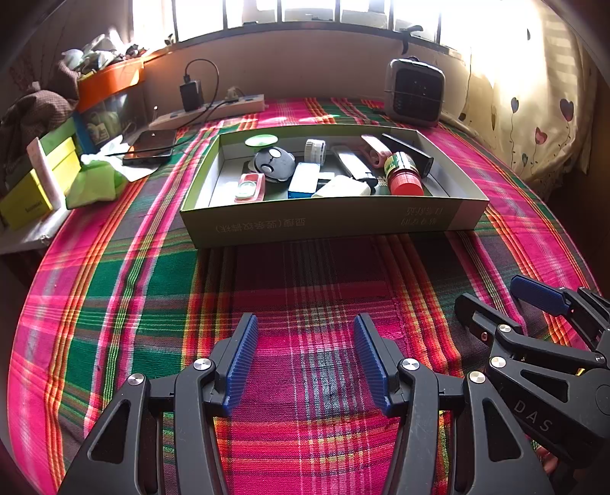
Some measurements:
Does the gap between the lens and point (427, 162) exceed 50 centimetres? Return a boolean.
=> false
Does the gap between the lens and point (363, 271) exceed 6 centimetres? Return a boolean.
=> true
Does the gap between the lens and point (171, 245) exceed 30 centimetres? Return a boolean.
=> false
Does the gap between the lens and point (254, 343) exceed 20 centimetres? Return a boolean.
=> false
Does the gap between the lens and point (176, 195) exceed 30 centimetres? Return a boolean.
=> false
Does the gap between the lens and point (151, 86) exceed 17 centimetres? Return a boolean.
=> true
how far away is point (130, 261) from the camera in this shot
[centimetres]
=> 15.7
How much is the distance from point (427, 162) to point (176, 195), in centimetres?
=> 26.6
